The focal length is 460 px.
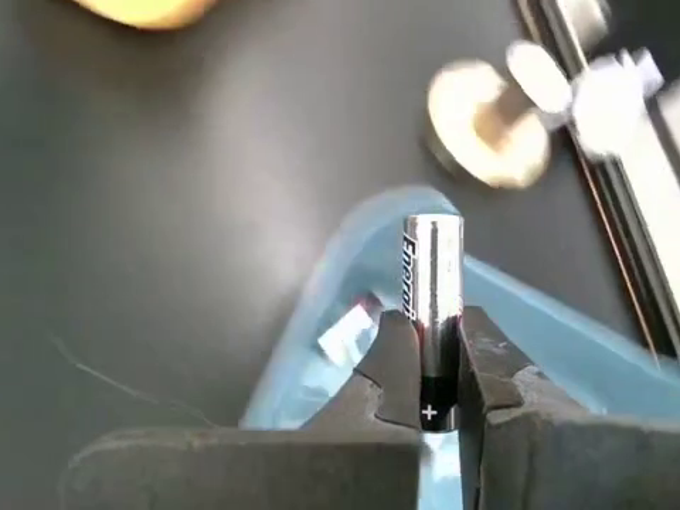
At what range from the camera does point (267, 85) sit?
350 millimetres

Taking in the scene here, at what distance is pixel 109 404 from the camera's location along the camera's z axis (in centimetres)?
27.1

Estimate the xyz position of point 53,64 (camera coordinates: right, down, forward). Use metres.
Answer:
(-0.192, -0.128, 0.316)

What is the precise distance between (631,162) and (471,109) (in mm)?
148

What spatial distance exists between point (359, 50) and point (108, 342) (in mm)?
288

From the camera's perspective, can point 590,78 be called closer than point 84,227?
No

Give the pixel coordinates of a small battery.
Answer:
(344, 336)

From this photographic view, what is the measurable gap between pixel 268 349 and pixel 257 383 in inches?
0.87

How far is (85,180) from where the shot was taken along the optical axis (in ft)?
0.99

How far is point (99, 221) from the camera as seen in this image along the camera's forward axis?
11.66 inches

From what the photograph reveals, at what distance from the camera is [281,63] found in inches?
14.08

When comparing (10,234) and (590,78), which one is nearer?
(10,234)

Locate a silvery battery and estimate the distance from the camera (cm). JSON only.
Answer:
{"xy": [429, 289], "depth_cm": 10.3}

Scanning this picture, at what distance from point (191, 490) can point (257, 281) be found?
0.28 meters

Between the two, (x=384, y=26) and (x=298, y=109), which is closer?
(x=298, y=109)

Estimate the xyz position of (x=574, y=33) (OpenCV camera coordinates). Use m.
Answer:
(0.227, -0.215, 0.429)

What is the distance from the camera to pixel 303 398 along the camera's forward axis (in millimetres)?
296

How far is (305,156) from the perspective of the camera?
34.2 cm

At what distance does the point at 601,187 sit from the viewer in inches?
15.52
